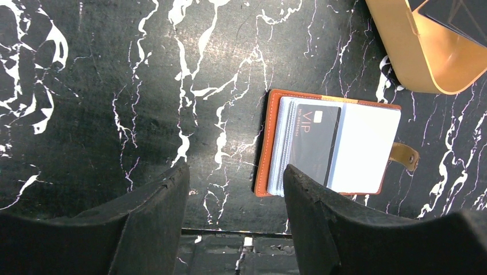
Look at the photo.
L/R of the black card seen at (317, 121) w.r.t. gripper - Right.
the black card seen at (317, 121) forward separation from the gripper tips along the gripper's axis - 8 centimeters.
